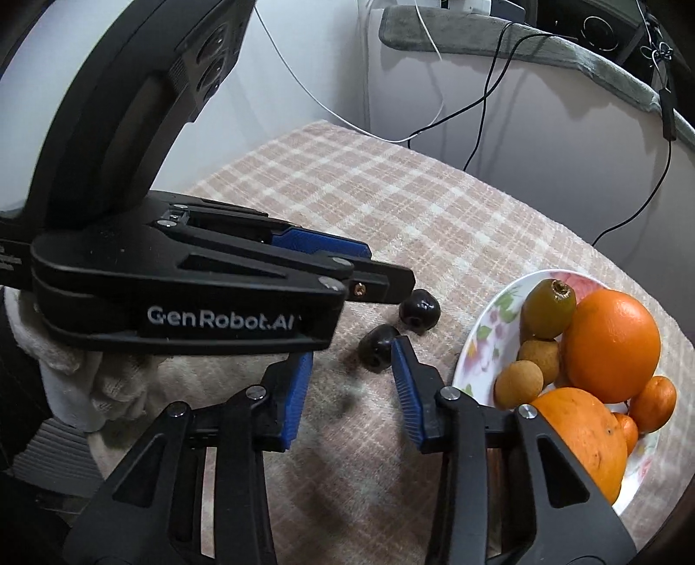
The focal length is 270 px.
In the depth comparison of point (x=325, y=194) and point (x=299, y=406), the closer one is point (x=299, y=406).
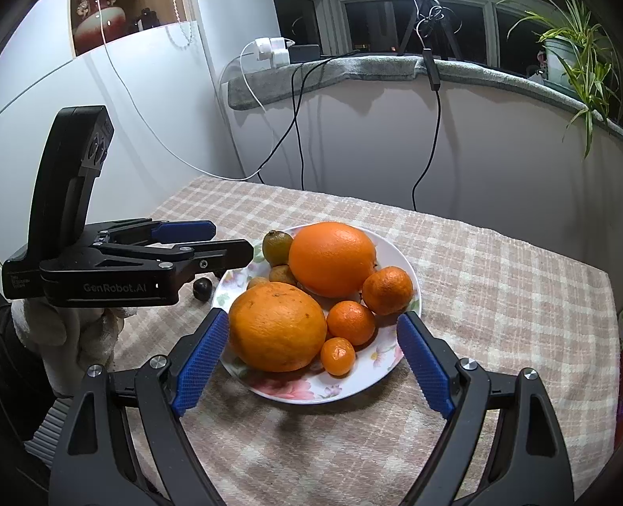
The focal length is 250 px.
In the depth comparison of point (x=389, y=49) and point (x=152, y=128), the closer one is point (x=152, y=128).
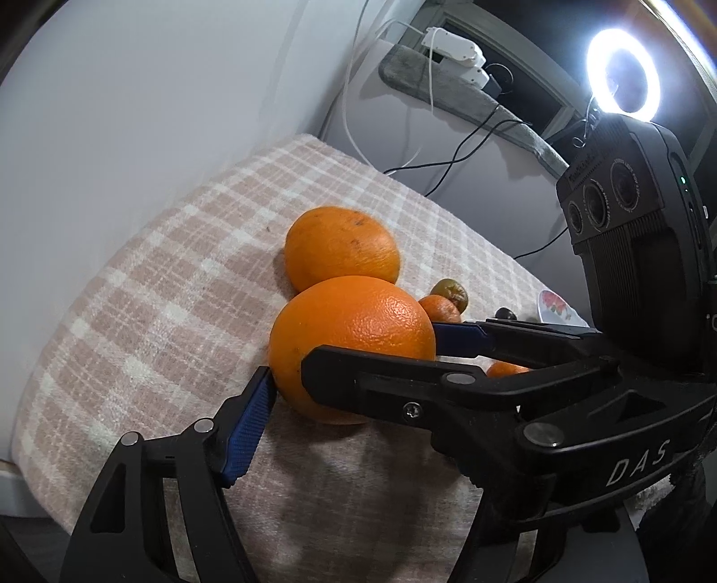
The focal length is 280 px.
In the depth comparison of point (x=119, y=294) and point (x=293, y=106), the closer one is point (x=119, y=294).
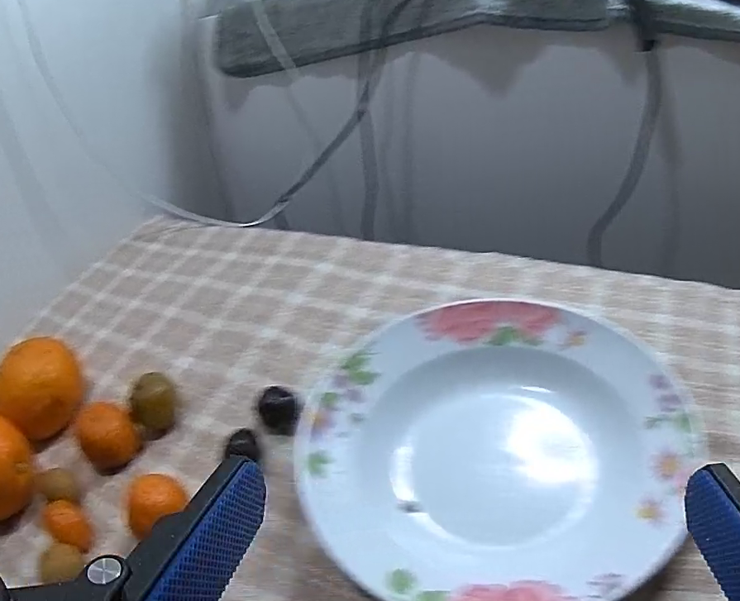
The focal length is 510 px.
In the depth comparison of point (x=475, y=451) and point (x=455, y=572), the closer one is point (x=455, y=572).
